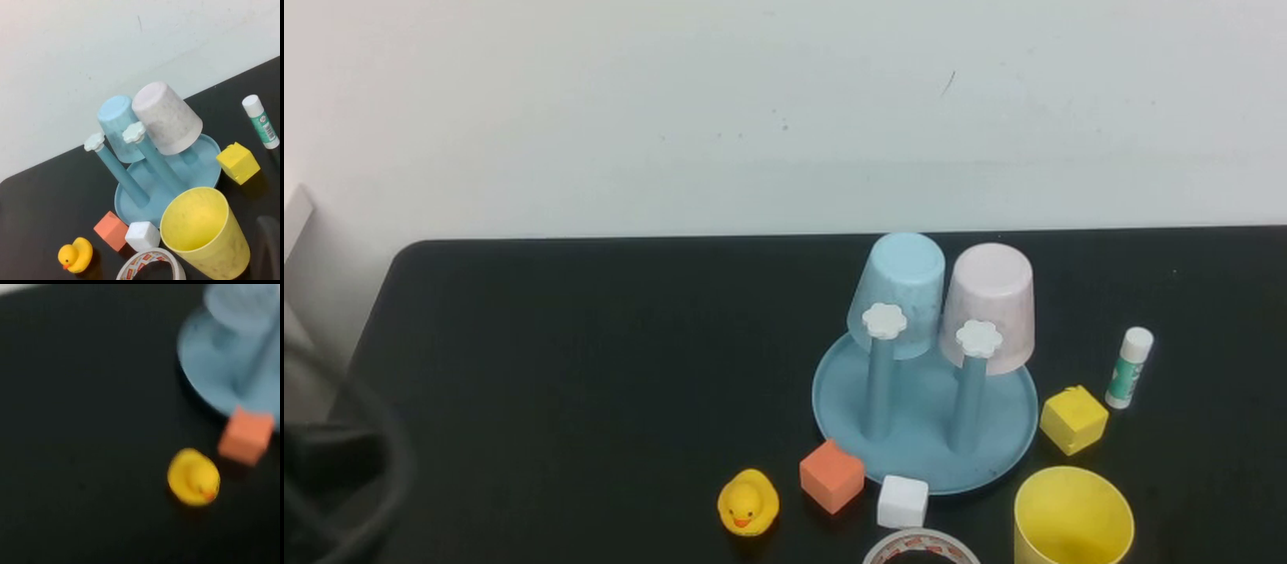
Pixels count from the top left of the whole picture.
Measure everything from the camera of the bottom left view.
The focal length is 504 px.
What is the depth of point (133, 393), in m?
0.554
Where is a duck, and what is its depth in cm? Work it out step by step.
Location: (194, 476)
Endpoints: (173, 458), (215, 499)
Apparent size = √((215 - 173)² + (499 - 458)²) = 59 px
Physical size ≈ 5.7 cm
Depth = focal length · physical size / apparent size = 504 · 5.7 / 59 = 48.7 cm
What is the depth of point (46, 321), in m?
0.610
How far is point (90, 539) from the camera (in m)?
0.466
